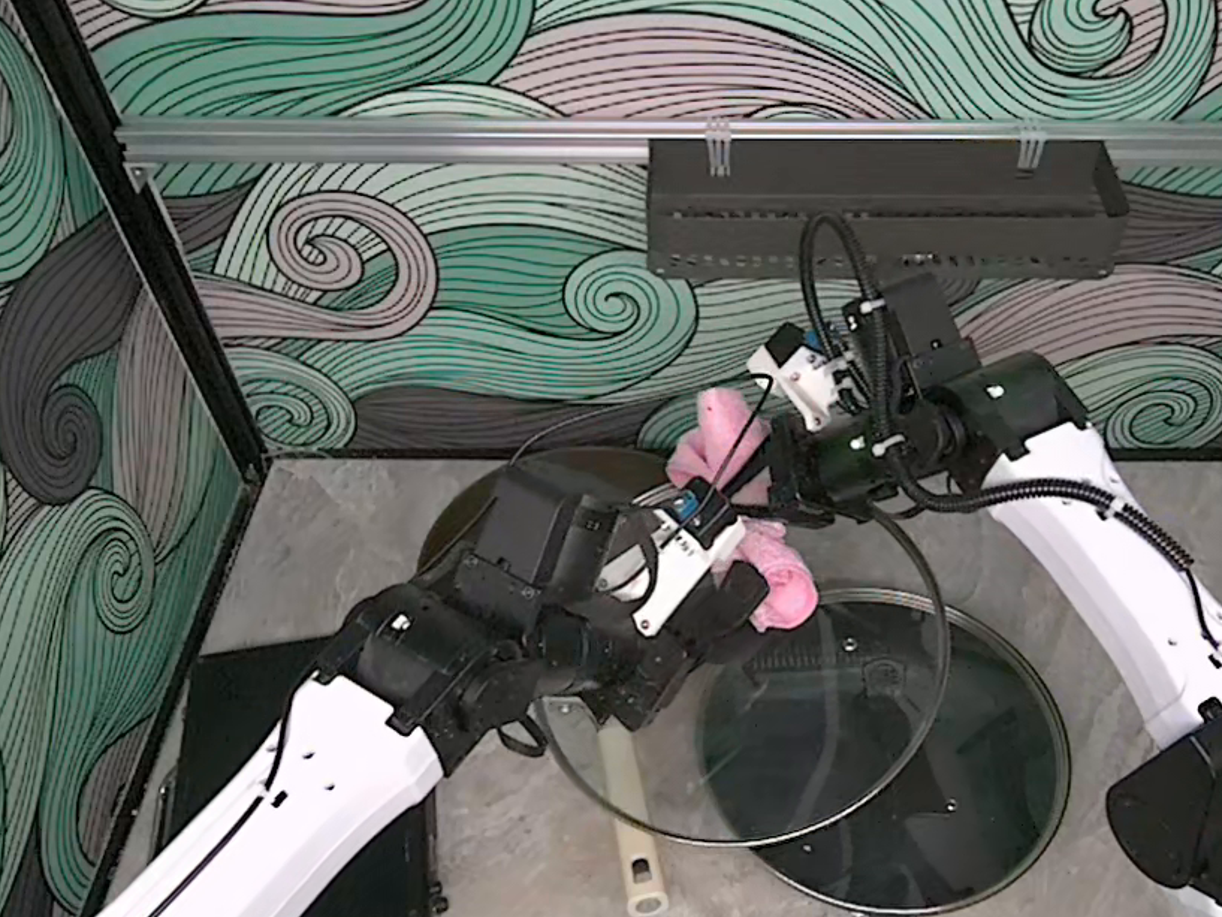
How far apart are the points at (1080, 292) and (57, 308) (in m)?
0.96
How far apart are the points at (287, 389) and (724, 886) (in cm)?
73.4
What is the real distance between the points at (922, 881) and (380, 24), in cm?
86.9
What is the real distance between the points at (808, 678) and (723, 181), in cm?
46.1
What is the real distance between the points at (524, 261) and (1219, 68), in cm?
65.7
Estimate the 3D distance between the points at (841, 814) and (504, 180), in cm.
67.3
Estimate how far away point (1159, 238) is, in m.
1.07
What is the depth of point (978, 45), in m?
0.92
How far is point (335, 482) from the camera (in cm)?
121.5
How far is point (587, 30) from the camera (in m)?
0.93
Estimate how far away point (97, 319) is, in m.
0.99
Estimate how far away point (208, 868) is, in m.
0.44
